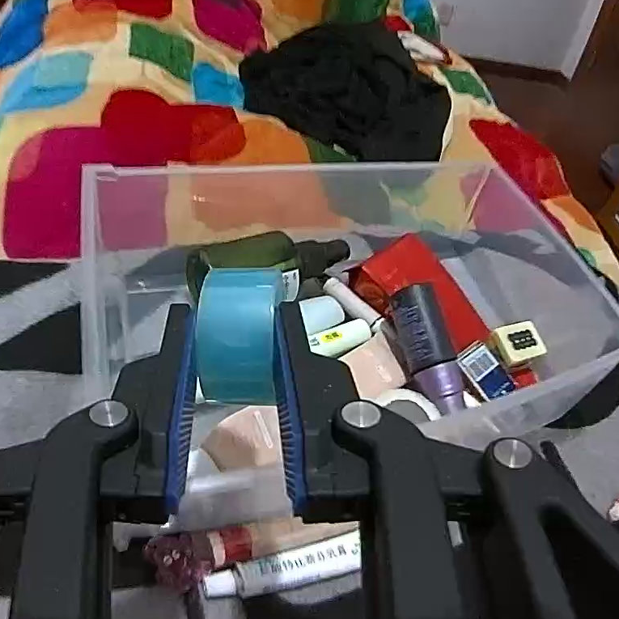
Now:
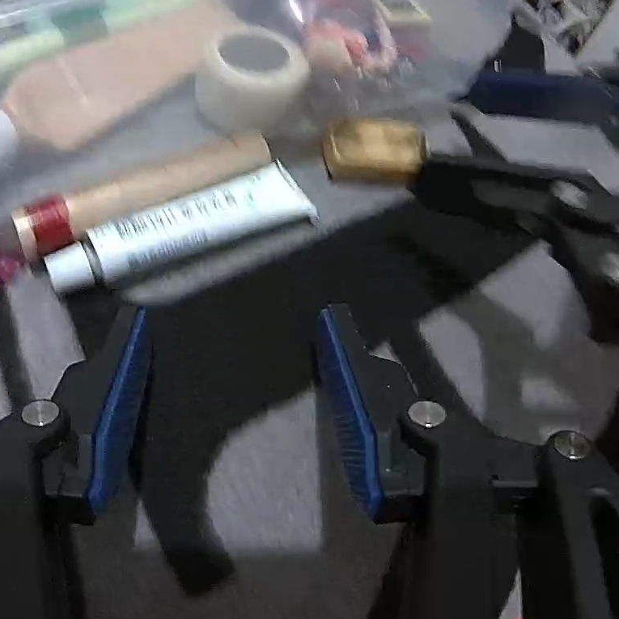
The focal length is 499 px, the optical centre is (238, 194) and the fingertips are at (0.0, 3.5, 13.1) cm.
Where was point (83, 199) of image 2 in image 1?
[264, 535]
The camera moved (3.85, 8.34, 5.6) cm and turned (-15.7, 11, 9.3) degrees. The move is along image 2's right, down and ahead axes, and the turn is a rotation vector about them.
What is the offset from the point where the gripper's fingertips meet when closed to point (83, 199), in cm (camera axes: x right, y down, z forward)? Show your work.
In image 1: (264, 535)
Lens distortion: too large to triangulate
Depth by eye ≈ 13.3 cm
Right of the camera ≈ -4.3 cm
Down from the camera ≈ 0.1 cm
Offset = (right, down, depth) - fingertips = (-4.3, 0.1, 13.3) - (0.0, 3.5, 13.1) = (-4.3, -3.4, 0.2) cm
Would closing now pinch that exact spot? no
